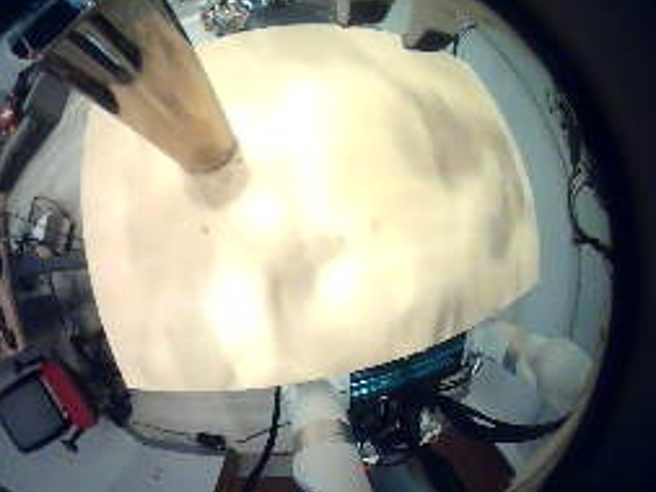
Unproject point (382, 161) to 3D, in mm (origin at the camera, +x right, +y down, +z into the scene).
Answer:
(99, -143, 335)

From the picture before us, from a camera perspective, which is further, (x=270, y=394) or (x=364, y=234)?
(x=270, y=394)

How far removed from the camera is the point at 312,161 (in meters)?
0.31

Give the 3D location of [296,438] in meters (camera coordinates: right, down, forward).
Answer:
(-0.019, 0.279, 0.201)

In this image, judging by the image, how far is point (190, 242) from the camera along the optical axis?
254 millimetres

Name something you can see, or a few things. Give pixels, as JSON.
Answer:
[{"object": "vase", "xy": [164, 89]}]

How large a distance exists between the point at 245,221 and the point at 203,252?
0.08 metres

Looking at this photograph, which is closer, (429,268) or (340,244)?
(340,244)

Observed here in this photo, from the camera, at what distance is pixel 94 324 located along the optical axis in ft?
2.14

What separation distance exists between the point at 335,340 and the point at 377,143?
1.118 ft

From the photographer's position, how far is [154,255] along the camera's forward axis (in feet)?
0.77

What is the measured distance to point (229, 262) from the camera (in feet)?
0.88

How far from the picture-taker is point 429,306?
35.0 cm

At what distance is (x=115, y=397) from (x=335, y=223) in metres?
2.05

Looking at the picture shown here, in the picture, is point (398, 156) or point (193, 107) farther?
point (398, 156)

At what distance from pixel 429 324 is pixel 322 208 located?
0.949ft

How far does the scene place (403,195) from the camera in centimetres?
34.1

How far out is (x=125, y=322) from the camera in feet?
0.69
